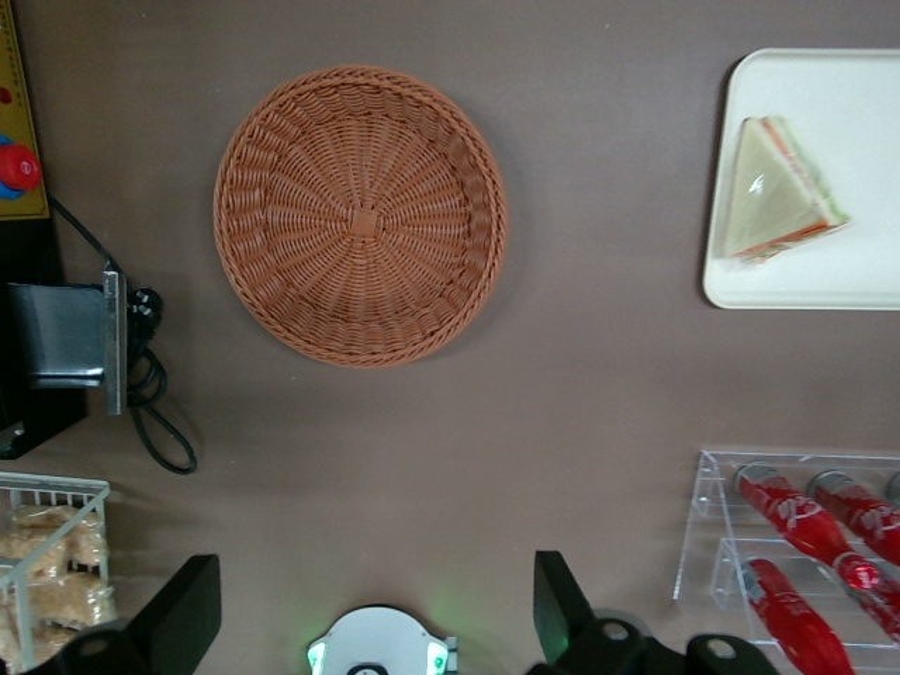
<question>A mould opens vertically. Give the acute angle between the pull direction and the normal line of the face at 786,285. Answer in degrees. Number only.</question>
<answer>1</answer>
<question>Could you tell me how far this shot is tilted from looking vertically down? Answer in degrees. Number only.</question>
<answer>14</answer>
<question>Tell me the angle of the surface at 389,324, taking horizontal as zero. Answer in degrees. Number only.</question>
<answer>40</answer>
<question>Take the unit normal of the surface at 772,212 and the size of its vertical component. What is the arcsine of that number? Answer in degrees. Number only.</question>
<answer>34</answer>
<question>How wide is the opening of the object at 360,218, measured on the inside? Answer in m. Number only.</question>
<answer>0.275</answer>
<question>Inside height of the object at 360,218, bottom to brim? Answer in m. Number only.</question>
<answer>0.045</answer>
